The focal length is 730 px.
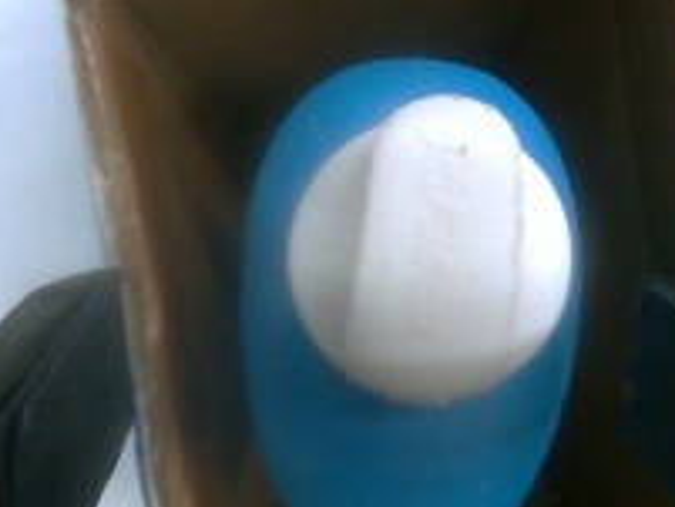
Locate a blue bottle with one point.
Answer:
(411, 394)

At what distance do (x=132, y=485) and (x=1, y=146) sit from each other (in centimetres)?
14.6

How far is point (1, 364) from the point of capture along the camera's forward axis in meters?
0.074

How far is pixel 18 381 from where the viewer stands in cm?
7.1

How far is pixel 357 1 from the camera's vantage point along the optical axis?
6.12 inches

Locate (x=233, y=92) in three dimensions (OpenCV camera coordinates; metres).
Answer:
(-0.027, -0.042, 0.191)

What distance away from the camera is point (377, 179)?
80 millimetres

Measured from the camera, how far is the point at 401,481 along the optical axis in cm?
10.8

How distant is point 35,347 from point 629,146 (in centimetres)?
11.4

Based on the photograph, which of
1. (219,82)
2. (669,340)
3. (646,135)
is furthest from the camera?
(219,82)

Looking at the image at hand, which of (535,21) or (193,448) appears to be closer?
(193,448)

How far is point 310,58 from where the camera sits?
182mm

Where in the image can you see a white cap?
[428,273]

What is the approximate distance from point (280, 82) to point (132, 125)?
7.4 centimetres

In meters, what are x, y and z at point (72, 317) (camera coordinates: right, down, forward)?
(-0.031, 0.008, 0.085)

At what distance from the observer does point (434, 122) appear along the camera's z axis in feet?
0.258

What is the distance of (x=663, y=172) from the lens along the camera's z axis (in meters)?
0.130

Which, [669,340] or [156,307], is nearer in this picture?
[669,340]
